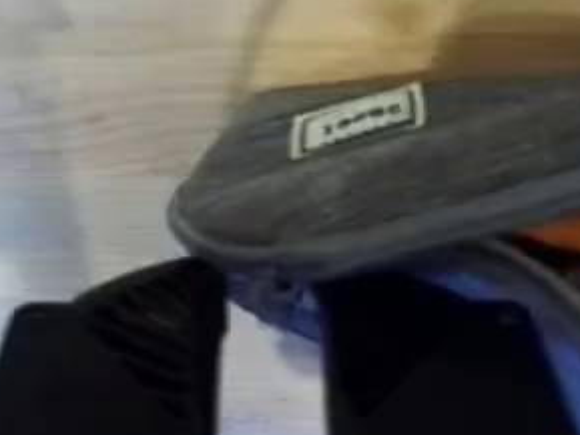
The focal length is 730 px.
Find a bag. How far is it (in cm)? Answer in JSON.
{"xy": [368, 175], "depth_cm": 19.4}
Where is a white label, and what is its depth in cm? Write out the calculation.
Location: (382, 113)
Edges: (291, 138), (423, 103)
Size in pixels = sqrt((423 - 291)**2 + (138 - 103)**2) = 137 px
Physical size ~ 3.9 cm
Depth = focal length * physical size / size in pixels = 730 * 3.9 / 137 = 20.8 cm
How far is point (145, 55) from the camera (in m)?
0.252
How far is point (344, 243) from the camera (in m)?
0.179
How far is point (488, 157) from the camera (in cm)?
18.6
